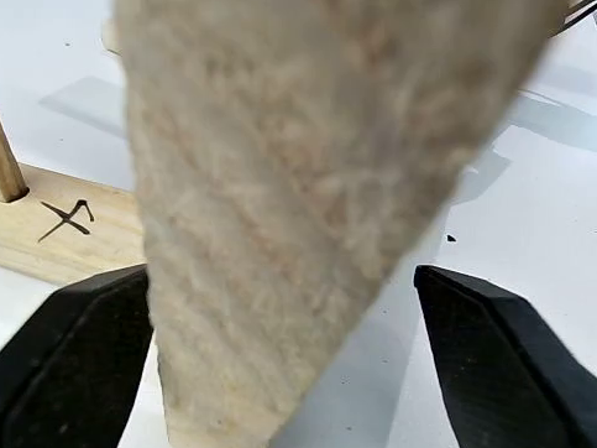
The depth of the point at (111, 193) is 15.6 centimeters.
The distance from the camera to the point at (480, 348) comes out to 6.8 centimeters.
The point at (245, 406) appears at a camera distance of 7.8 centimeters.
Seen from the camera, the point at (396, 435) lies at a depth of 12.4 centimeters.
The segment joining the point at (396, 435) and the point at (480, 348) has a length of 7.4 centimeters.
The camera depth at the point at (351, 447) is 11.9 centimeters.
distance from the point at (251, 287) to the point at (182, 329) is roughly 2.0 centimeters
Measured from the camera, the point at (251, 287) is 6.6 centimeters away.
